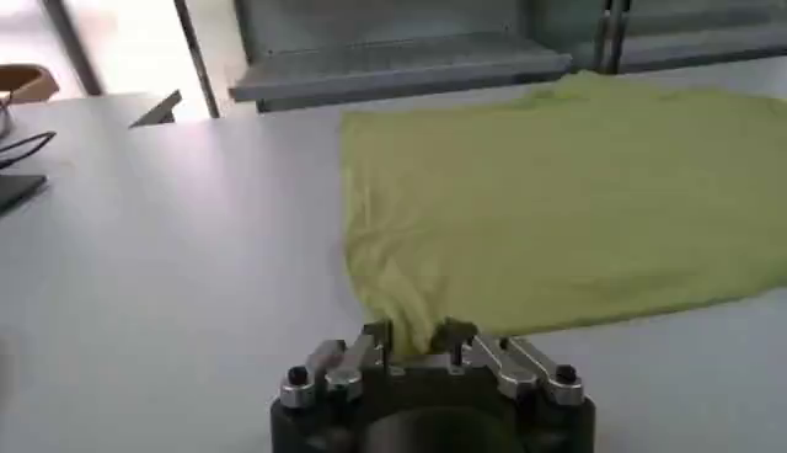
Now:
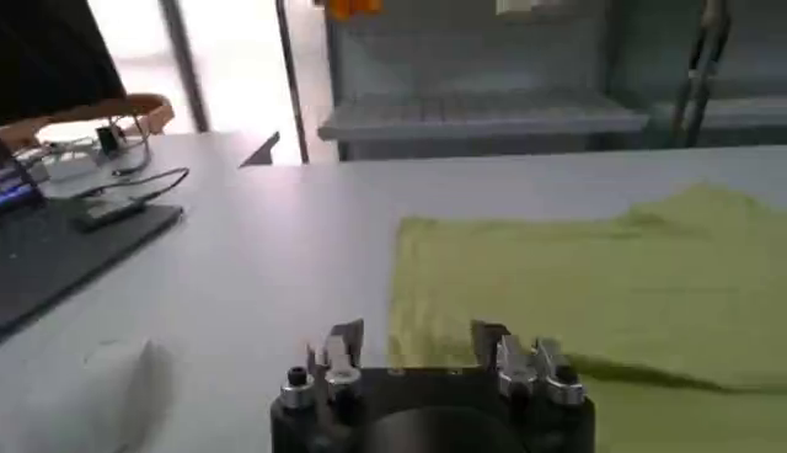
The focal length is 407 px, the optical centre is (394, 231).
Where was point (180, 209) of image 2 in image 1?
[42, 178]
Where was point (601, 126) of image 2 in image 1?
[526, 68]
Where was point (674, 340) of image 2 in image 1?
[616, 251]
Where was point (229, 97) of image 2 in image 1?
[125, 65]
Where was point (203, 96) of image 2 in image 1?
[93, 65]
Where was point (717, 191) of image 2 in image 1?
[642, 109]
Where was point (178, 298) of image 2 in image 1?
[34, 277]
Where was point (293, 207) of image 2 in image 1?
[190, 163]
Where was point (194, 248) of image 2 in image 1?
[62, 218]
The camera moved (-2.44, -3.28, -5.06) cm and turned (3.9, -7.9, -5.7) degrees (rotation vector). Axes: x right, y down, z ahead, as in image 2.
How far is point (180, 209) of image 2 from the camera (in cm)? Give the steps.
Match in image 1: (42, 178)
Lens distortion: small
With the camera's turn undone = (42, 178) rotated by (-3.9, 7.9, 5.7) degrees = (137, 181)
Parallax in x = 137 - 180 = -43 px
Pixels from centre = 137 - 394 = -257 px
Depth = (focal length · move right - pixels from centre · move ahead) / parallax = (407 · (-2.44) - (-257) · (-5.06)) / (-43) = (-993.08 - 1300.42) / (-43) = -2293.5 / (-43) = 53.3 cm
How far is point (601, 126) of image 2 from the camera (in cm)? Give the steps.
Match in image 1: (526, 68)
Lens distortion: small
With the camera's turn undone = (526, 68) rotated by (-3.9, 7.9, 5.7) degrees = (602, 108)
Parallax in y = 108 - 126 = -18 px
Pixels from centre = 108 - 231 = -123 px
Depth = (focal length · move down - pixels from centre · move ahead) / parallax = (407 · (-3.28) - (-123) · (-5.06)) / (-18) = (-1334.96 - 622.38) / (-18) = -1957.34 / (-18) = 108.7 cm
